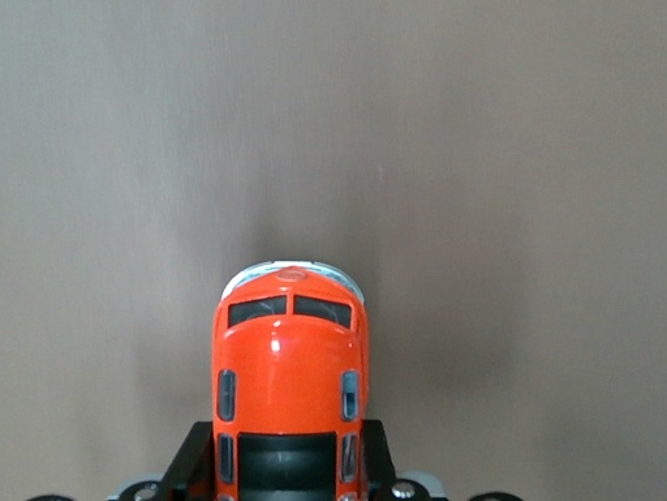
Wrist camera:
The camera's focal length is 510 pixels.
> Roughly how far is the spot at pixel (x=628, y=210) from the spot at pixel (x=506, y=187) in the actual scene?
approximately 1.9 in
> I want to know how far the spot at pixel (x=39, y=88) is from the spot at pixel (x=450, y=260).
approximately 6.1 in
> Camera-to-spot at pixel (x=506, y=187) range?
approximately 7.3 in
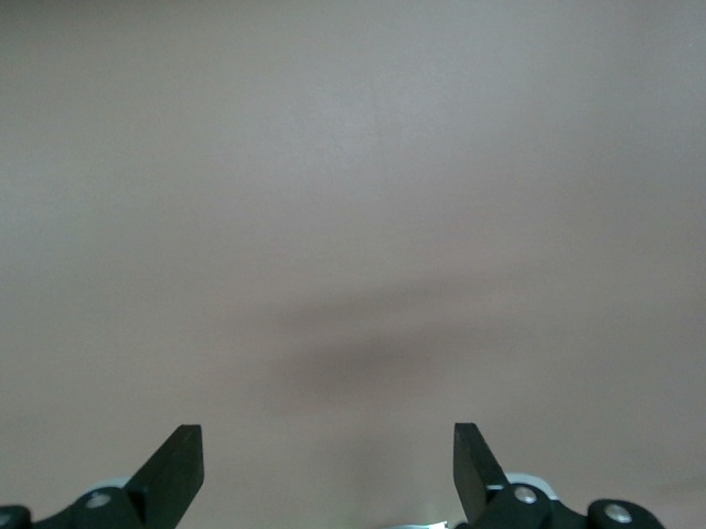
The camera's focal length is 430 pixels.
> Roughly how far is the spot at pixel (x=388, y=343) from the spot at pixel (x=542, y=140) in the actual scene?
approximately 13.8 in
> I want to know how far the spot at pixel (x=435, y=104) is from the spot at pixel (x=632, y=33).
approximately 10.2 in
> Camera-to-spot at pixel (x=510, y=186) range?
approximately 22.9 in
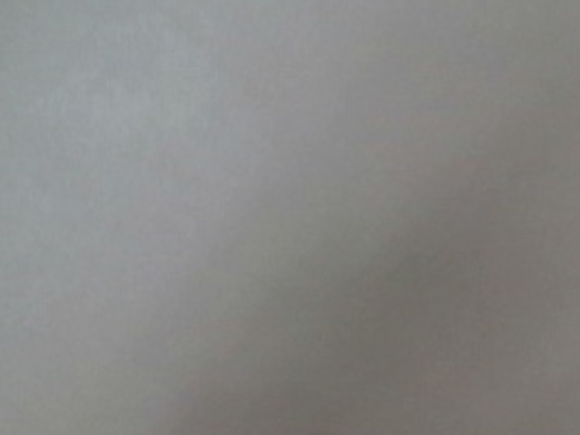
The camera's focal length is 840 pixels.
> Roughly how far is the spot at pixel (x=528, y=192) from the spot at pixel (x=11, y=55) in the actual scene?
approximately 11.1 in
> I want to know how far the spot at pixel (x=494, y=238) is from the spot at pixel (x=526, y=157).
approximately 1.9 in
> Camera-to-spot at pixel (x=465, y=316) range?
approximately 18.3 in
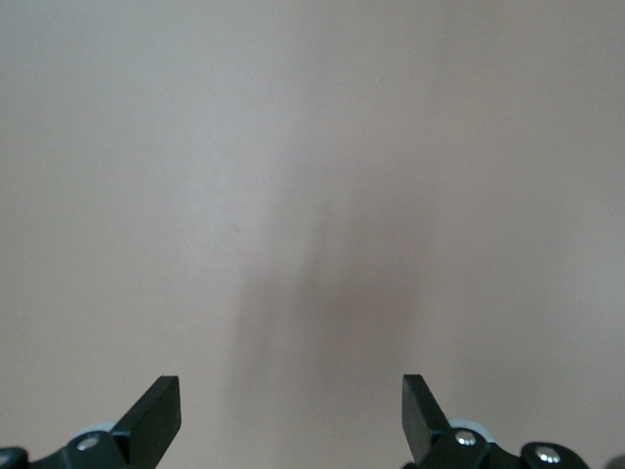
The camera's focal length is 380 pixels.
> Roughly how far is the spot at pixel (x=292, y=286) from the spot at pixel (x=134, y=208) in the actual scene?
approximately 5.5 in
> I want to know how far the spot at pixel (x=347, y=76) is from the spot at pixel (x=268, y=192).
approximately 4.4 in
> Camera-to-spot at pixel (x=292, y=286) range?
approximately 12.4 in
